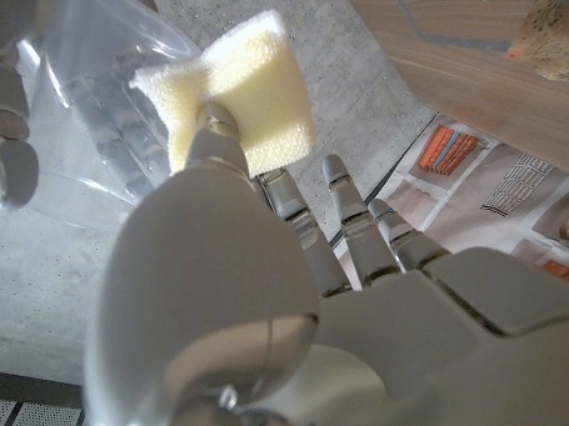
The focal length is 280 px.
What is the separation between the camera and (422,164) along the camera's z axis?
750mm

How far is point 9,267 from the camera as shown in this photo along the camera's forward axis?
0.84m

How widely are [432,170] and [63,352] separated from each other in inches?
53.22

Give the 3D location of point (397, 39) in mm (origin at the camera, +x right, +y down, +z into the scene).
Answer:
(243, -342, 593)

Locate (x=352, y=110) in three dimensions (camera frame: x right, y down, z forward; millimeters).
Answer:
(193, -265, 781)

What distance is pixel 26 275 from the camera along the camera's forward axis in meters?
0.86

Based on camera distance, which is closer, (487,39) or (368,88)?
(487,39)

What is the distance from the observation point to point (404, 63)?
66.0 cm

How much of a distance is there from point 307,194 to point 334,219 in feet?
0.46

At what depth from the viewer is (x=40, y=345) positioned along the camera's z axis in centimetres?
100.2

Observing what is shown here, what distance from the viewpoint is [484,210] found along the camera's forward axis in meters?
0.55

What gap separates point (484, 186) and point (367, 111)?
1.180 ft

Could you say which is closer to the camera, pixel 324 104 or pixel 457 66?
pixel 457 66

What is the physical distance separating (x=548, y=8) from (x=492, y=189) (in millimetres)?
491

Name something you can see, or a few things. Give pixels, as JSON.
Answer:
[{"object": "sponge", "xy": [245, 91]}]

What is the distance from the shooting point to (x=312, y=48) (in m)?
0.69

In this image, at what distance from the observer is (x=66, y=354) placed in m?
1.04
